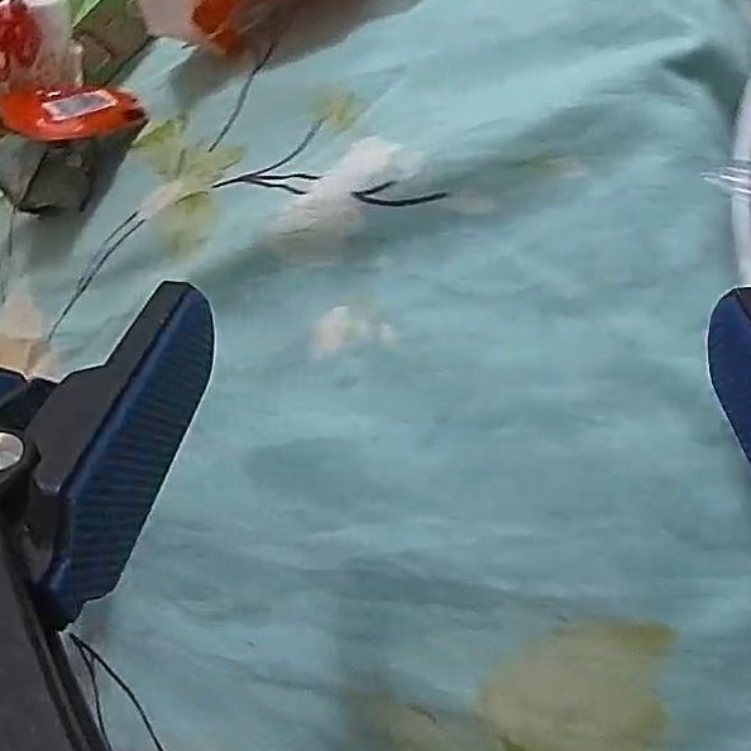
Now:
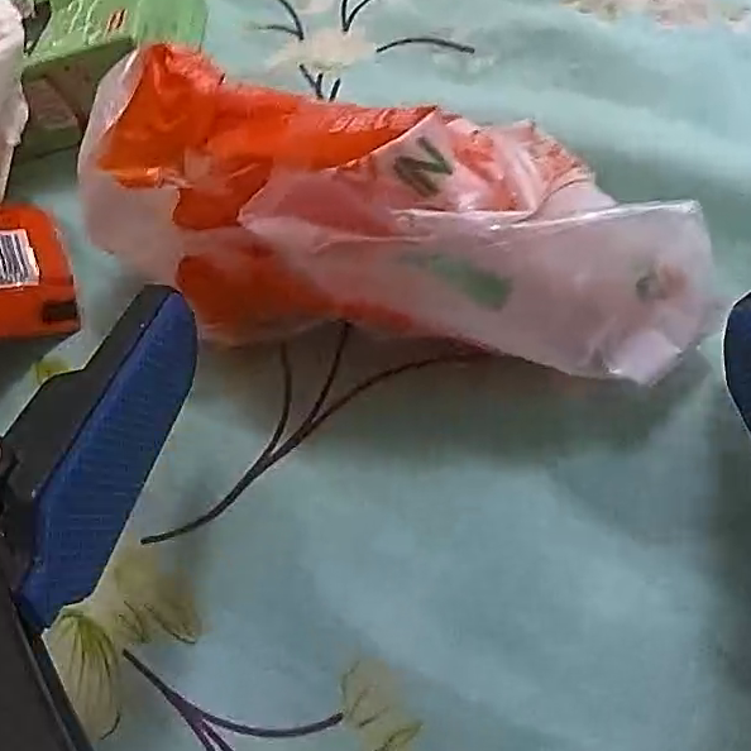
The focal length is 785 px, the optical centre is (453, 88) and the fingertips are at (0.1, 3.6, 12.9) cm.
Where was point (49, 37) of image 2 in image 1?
[80, 17]
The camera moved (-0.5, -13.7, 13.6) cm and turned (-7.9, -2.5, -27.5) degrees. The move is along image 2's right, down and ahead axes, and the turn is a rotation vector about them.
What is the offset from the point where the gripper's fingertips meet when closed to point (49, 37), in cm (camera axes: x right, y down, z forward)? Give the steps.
Same point in image 1: (80, 17)
Lens distortion: too large to triangulate
Estimated depth ≈ 19.1 cm
Right of the camera ≈ -10.9 cm
Down from the camera ≈ -1.4 cm
From the fingertips = (right, down, depth) - fingertips = (-10.9, -1.4, 19.1) - (0.1, 3.6, 12.9) = (-11.0, -5.0, 6.2) cm
Between the fingers? no
